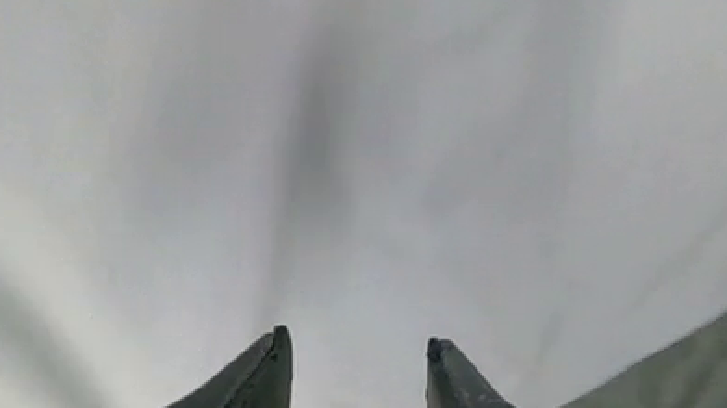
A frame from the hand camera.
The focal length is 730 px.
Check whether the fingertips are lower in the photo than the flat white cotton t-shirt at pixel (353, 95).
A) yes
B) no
A
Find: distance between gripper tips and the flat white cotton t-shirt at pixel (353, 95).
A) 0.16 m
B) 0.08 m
B
